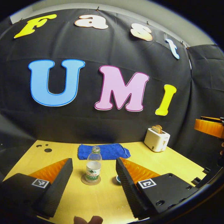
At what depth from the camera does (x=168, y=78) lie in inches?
27.71

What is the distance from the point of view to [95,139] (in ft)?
2.250

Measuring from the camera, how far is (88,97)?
1.843 ft

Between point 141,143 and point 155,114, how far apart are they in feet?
1.001

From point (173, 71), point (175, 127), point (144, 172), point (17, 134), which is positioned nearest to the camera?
point (144, 172)

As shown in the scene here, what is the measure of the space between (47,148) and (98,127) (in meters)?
0.400

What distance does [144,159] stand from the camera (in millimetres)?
594

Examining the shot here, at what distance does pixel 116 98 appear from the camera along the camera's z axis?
61.5cm

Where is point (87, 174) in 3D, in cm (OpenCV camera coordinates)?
(-9.2, 30.1, 33.8)

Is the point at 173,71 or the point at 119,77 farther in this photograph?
the point at 173,71

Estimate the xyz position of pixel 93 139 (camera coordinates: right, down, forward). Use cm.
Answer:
(-12.5, 22.6, 68.6)

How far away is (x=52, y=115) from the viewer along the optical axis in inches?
20.80

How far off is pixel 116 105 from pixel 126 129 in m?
0.230

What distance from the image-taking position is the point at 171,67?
690 mm

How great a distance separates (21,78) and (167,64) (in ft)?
3.559

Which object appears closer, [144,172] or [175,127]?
[144,172]

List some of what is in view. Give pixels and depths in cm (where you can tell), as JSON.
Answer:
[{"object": "blue towel", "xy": [103, 151], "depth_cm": 62.8}, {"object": "water bottle", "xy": [93, 167]}, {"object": "toaster", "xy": [157, 140], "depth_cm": 69.4}]

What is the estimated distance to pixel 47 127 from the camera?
0.545 metres
